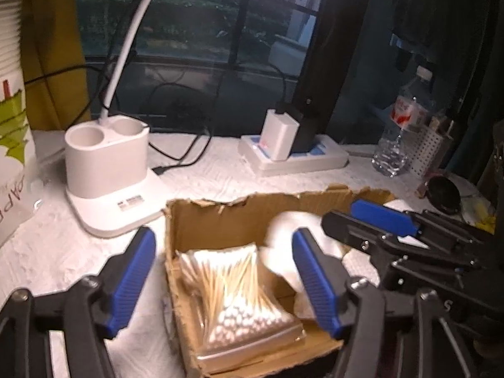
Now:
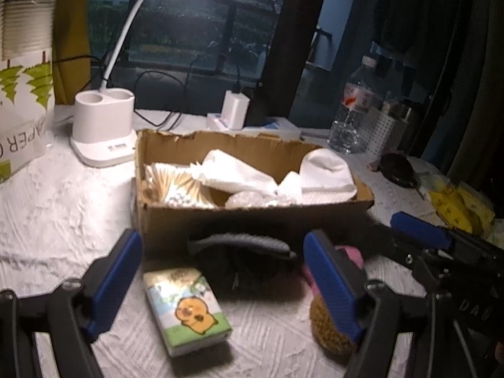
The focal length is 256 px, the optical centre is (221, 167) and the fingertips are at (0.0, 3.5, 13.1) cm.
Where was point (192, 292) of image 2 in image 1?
out of view
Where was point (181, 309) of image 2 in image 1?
out of view
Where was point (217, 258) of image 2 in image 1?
out of view
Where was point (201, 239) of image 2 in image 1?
out of view
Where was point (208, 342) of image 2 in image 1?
out of view
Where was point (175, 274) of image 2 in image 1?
out of view
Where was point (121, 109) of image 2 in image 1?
[131, 149]
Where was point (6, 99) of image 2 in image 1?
out of view
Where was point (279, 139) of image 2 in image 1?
[349, 191]
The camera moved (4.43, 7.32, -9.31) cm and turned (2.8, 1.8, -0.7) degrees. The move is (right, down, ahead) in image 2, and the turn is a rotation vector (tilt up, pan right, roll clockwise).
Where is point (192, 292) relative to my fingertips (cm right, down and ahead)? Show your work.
Same point in image 1: out of view, so can't triangulate
Estimated depth: about 16.8 cm
Right of the camera: about -2.1 cm
Down from the camera: about 9.0 cm
From the fingertips = (right, down, depth) - fingertips = (-2.1, 9.0, 16.8) - (0.0, 3.5, 13.1) = (-2.1, 5.5, 3.7) cm
Between the fingers? no
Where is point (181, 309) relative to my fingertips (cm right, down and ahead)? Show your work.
Same point in image 1: out of view, so can't triangulate
Estimated depth: about 15.3 cm
Right of the camera: about -2.7 cm
Down from the camera: about 9.6 cm
From the fingertips = (right, down, depth) - fingertips = (-2.7, 9.6, 15.3) - (0.0, 3.5, 13.1) = (-2.7, 6.1, 2.2) cm
Between the fingers? no
